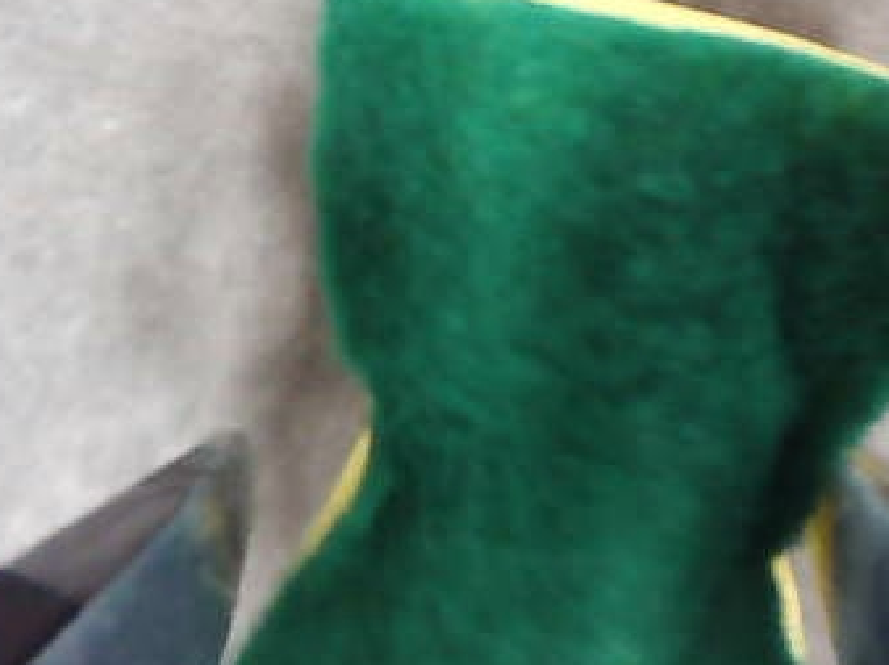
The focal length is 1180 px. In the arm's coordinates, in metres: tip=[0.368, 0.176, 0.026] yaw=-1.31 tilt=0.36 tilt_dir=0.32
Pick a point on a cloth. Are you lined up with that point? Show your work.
Cloth: at (590, 474)
Where the gripper would land: (530, 459)
Gap right in the picture ≈ 0.006 m
Gap up in the picture ≈ 0.004 m
Picture right, in the arm's axes = (cos(yaw), sin(yaw)) = (cos(-1.31), sin(-1.31)) = (0.258, -0.966)
Picture up, in the arm's axes = (-sin(yaw), cos(yaw)) = (0.966, 0.258)
Move = gap right × picture right + gap up × picture up = 0.006 × (0.258, -0.966) + 0.004 × (0.966, 0.258) = (0.005, -0.005) m
Goal = tip + move = (0.368, 0.176) + (0.005, -0.005) = (0.373, 0.171) m
Length of the move = √(0.005² + (-0.005)²) = 0.007 m
Lined up (within 0.02 m)? 0.007 < 0.02, so yes
